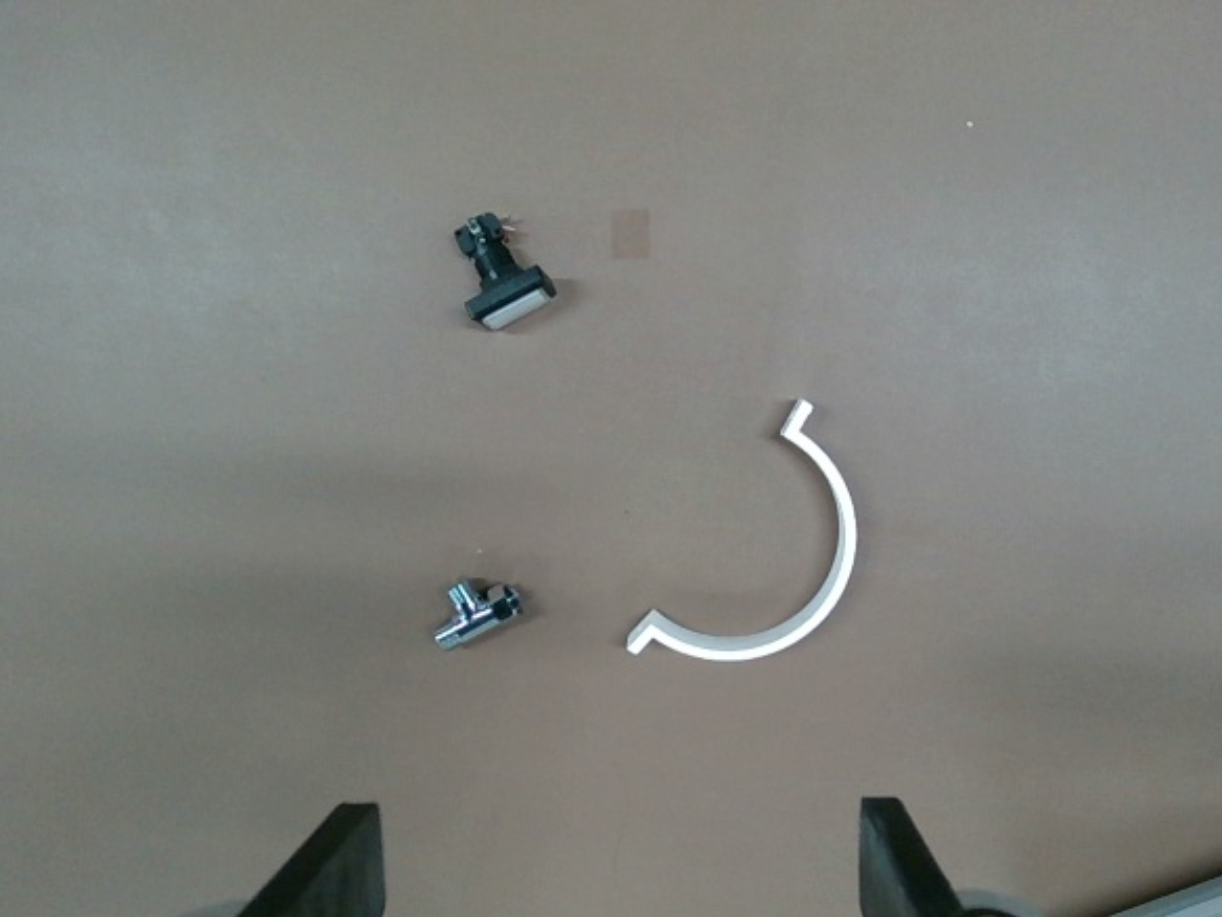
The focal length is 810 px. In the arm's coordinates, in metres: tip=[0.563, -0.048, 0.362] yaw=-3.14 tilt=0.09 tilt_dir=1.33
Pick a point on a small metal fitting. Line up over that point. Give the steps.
Small metal fitting: at (478, 614)
Where the gripper would land: (672, 508)
Gap right in the image ≈ -0.126 m
Gap up in the image ≈ -0.063 m
Image right, in the arm's axes = (cos(yaw), sin(yaw)) = (cos(-3.14), sin(-3.14)) = (-1.000, -0.002)
Image up, in the arm's axes = (-sin(yaw), cos(yaw)) = (0.002, -1.000)
Move = gap right * image right + gap up * image up = -0.126 * (-1.000, -0.002) + (-0.063) * (0.002, -1.000) = (0.126, 0.063) m
Target = tip + move = (0.563, -0.048) + (0.126, 0.063) = (0.689, 0.015) m
Distance to move = sqrt(0.126^2 + 0.063^2) = 0.141 m
Lined up to begin with (within 0.02 m)? 0.141 >= 0.02, so no
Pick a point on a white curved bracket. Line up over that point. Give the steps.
White curved bracket: at (842, 551)
Where the gripper would land: (672, 508)
Gap right in the image ≈ 0.107 m
Gap up in the image ≈ -0.026 m
Image right, in the arm's axes = (cos(yaw), sin(yaw)) = (cos(-3.14), sin(-3.14)) = (-1.000, -0.002)
Image up, in the arm's axes = (-sin(yaw), cos(yaw)) = (0.002, -1.000)
Move = gap right * image right + gap up * image up = 0.107 * (-1.000, -0.002) + (-0.026) * (0.002, -1.000) = (-0.107, 0.026) m
Target = tip + move = (0.563, -0.048) + (-0.107, 0.026) = (0.456, -0.022) m
Distance to move = sqrt((-0.107)^2 + 0.026^2) = 0.110 m
Lined up to begin with (within 0.02 m)? 0.110 >= 0.02, so no
